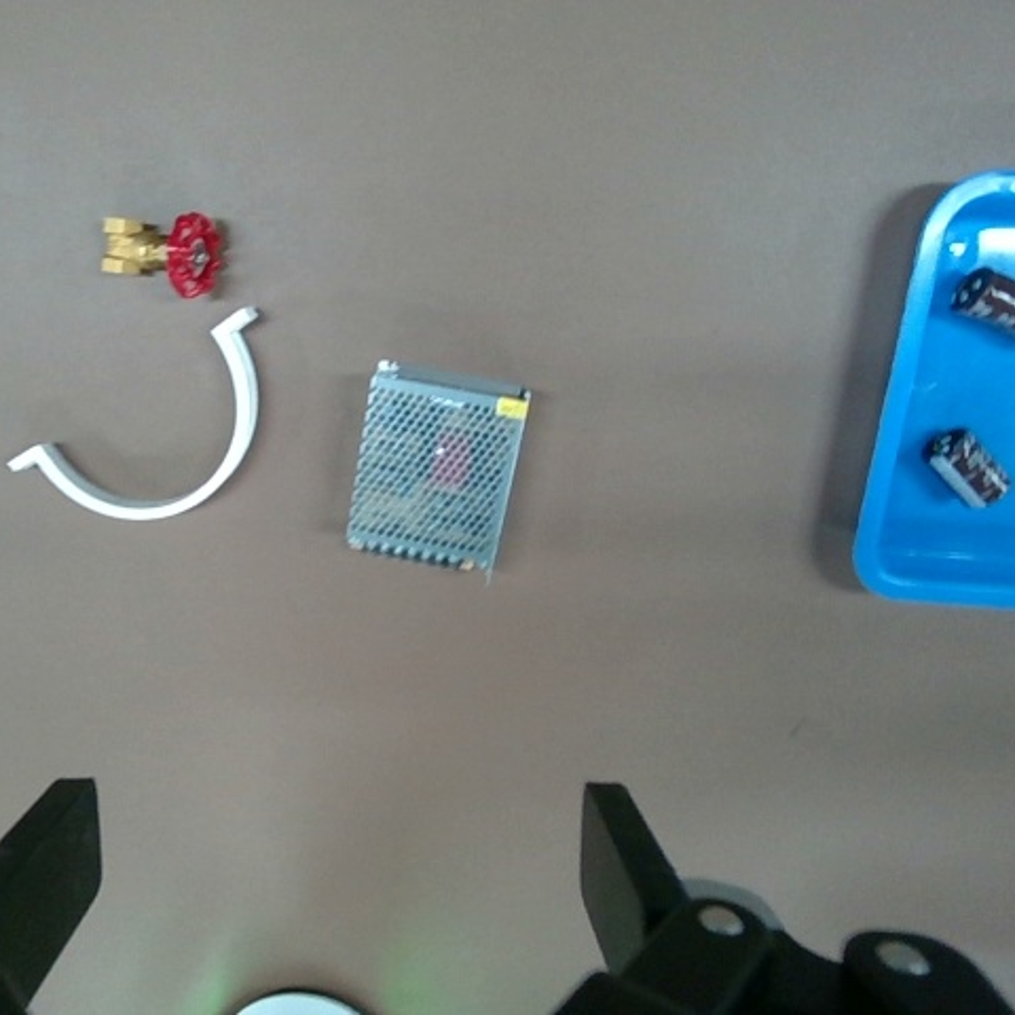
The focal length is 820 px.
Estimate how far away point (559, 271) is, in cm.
52.5
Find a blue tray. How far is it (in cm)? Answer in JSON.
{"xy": [927, 548], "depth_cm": 55.3}
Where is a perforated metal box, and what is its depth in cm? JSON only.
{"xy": [443, 432], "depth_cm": 51.8}
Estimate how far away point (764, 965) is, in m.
0.097
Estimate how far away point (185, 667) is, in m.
0.616
